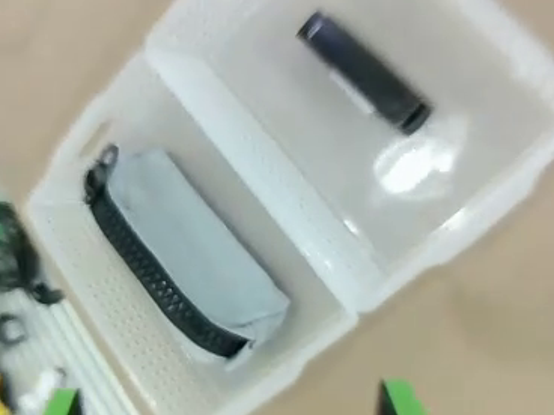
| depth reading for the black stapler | 15.3 inches |
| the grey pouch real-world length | 7.7 inches |
